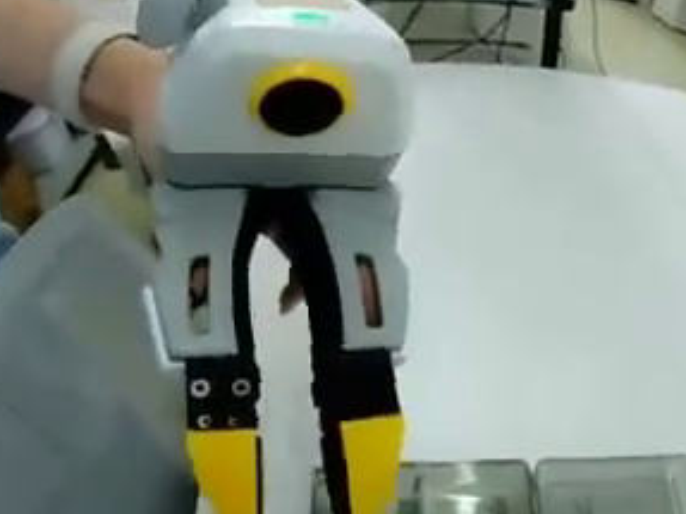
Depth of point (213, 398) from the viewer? 139 mm
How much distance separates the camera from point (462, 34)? 2569 mm
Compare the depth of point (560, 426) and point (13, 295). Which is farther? point (560, 426)
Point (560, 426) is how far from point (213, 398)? 249 mm
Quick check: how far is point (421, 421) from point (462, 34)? 2710 mm
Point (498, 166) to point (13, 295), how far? 447 mm
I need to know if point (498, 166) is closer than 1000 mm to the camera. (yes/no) yes
